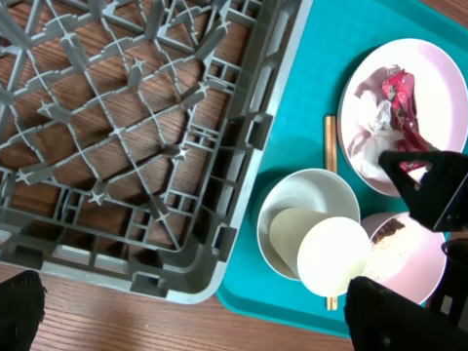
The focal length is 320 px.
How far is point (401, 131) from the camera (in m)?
0.373
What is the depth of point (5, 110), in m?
0.285
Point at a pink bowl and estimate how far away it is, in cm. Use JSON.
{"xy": [414, 282], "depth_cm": 39.4}
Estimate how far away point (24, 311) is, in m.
0.085
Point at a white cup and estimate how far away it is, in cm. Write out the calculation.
Pixel: (319, 240)
Endpoints: (293, 271), (346, 218)
Apparent size = sqrt((346 - 293)**2 + (271 - 218)**2) = 75 px
Actual size ~ 6.9 cm
Depth = focal length * actual size / apparent size = 320 * 6.9 / 75 = 29.4 cm
